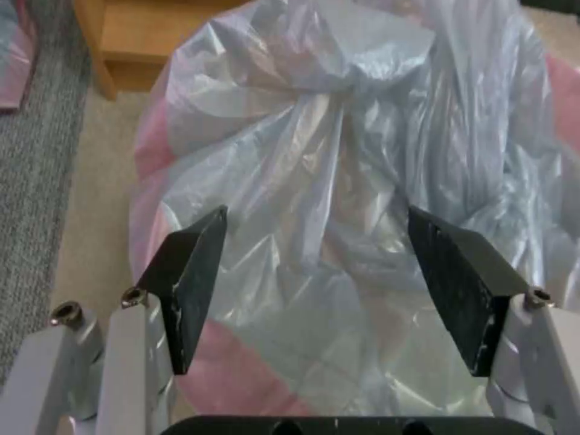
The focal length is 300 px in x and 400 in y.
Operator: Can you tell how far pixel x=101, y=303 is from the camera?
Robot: about 14.2 inches
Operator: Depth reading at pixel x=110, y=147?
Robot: about 17.1 inches
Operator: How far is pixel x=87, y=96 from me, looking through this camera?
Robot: about 18.0 inches
